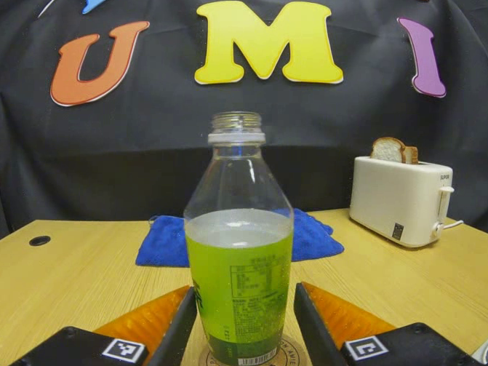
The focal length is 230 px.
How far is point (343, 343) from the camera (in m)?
0.07
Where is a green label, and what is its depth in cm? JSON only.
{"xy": [238, 274], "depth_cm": 9.7}
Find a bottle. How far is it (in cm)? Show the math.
Position in the image: (238, 212)
Opposite edges: (186, 240), (292, 240)
Size in the image = 292 - 186 = 106 px
Actual size ≈ 5.0 cm
Depth = focal length · actual size / size in the image = 230 · 5.0 / 106 = 10.8 cm
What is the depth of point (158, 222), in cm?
43.6
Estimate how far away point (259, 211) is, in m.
0.10
